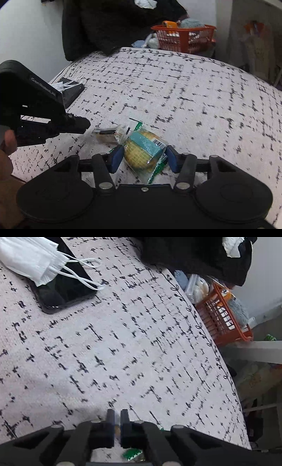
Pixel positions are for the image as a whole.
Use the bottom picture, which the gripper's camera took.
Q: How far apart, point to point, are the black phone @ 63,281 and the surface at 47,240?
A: roughly 0.064 m
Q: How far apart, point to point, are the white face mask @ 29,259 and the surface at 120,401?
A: roughly 0.195 m
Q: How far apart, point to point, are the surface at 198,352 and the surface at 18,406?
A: roughly 0.288 m
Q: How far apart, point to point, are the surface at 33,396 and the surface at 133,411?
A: roughly 0.113 m
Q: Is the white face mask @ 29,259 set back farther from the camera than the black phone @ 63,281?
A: no
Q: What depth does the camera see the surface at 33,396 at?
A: roughly 0.146 m
